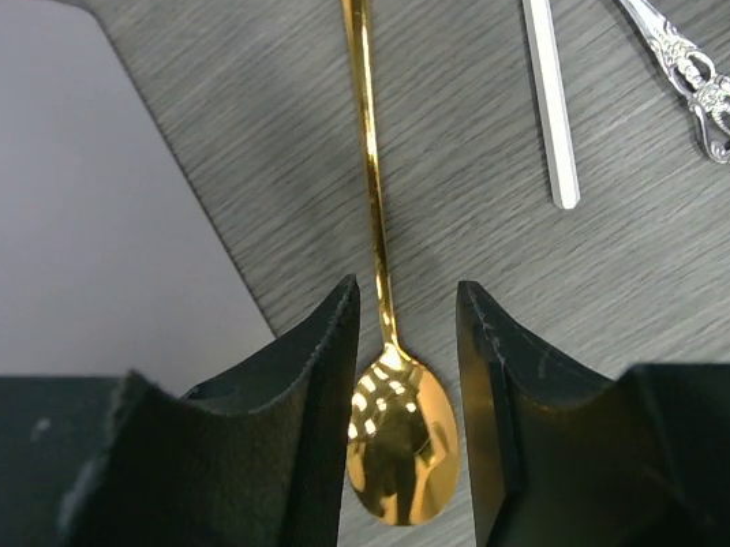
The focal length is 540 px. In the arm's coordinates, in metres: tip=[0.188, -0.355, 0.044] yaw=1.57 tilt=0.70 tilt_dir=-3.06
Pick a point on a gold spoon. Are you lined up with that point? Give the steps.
Gold spoon: at (367, 111)
Where the gripper would land, going straight down: (418, 263)
Offset right in the image ≈ -0.016 m
Offset up in the image ≈ 0.049 m
Image right, in the arm's axes = (cos(yaw), sin(yaw)) = (cos(1.57), sin(1.57)) = (0.001, 1.000)
Image up, in the arm's axes = (-sin(yaw), cos(yaw)) = (-1.000, 0.001)
Move = offset right * image right + offset up * image up = -0.016 * (0.001, 1.000) + 0.049 * (-1.000, 0.001) = (-0.049, -0.016) m
New position = tip + move = (0.188, -0.355) + (-0.049, -0.016) = (0.139, -0.371) m
Distance to move = sqrt((-0.049)^2 + (-0.016)^2) = 0.052 m
Lined up (within 0.02 m)? 0.052 >= 0.02, so no
